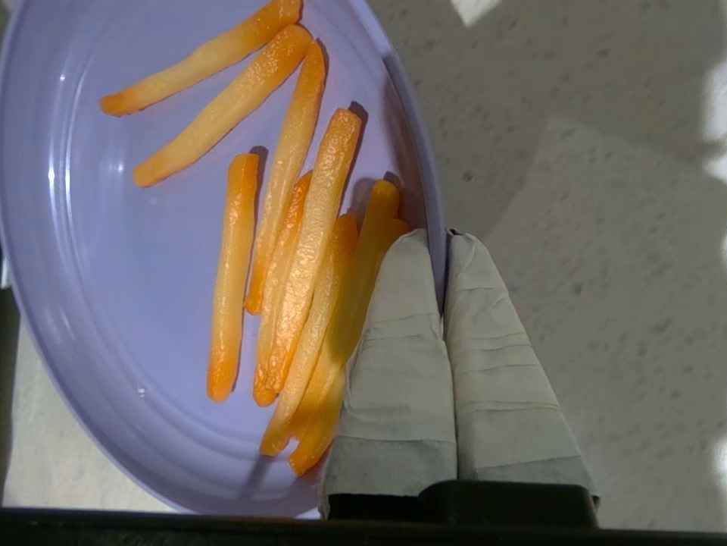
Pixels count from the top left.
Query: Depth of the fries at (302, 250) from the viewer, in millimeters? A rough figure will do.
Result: about 147 mm
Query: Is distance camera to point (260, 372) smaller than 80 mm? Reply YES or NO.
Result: NO
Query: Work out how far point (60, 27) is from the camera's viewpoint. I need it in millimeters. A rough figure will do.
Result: about 175 mm
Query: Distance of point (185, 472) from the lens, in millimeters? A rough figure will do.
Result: about 182 mm
